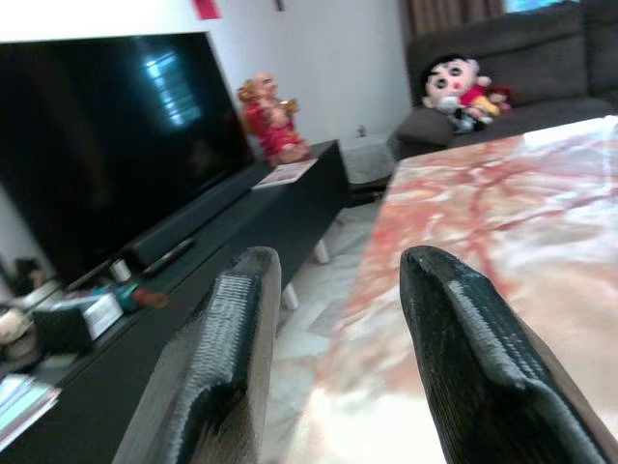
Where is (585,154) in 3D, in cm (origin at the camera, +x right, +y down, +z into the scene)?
(40.1, -11.1, 57.7)

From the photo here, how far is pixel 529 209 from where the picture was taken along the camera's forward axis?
47.9 cm

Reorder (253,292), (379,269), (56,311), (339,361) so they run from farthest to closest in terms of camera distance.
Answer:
1. (56,311)
2. (379,269)
3. (339,361)
4. (253,292)

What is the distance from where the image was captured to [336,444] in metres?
0.269

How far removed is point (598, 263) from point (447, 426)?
1.195 ft

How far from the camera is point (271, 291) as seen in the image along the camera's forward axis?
80mm

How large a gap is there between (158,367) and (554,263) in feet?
1.315

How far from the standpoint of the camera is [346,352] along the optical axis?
350mm

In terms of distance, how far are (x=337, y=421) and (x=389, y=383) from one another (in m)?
0.050

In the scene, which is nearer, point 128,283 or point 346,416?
point 346,416

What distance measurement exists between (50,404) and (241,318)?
2.741ft

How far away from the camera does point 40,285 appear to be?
1.034m

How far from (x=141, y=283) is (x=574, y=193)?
96.7cm

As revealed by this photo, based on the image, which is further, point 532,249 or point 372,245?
point 372,245

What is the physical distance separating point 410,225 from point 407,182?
187 mm

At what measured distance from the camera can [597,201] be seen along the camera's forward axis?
44.7cm

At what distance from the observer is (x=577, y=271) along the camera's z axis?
35.2 centimetres

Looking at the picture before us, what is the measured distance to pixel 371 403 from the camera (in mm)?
292

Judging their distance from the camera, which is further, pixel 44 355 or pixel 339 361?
pixel 44 355

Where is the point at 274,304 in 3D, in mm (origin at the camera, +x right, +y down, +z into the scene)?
(-8, 16, 85)

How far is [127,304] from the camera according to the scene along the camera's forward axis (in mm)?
907

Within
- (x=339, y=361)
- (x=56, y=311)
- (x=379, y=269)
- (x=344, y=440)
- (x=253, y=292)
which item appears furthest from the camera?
(x=56, y=311)

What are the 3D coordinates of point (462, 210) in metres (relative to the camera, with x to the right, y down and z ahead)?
(0.202, -0.026, 0.533)
